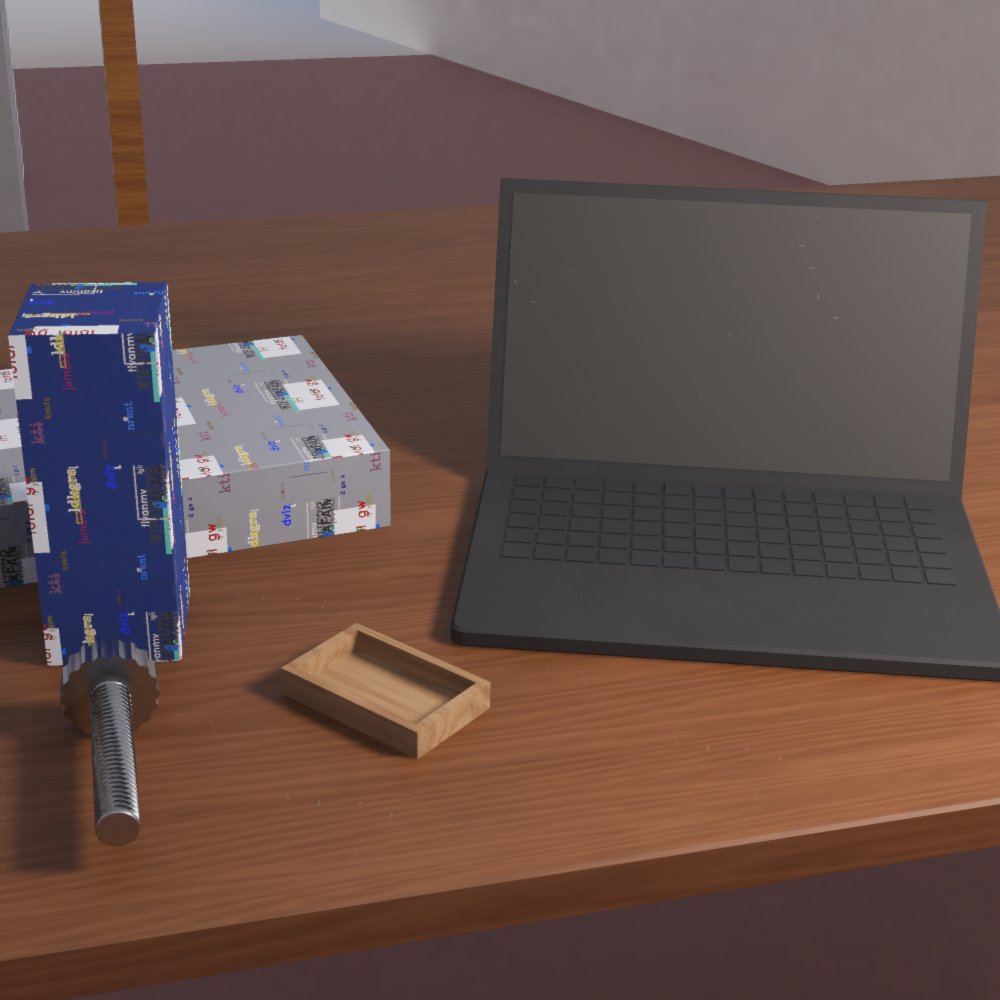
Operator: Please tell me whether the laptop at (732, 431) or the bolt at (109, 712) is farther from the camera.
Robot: The laptop
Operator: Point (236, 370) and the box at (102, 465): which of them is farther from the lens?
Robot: Point (236, 370)
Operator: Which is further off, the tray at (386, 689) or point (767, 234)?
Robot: Point (767, 234)
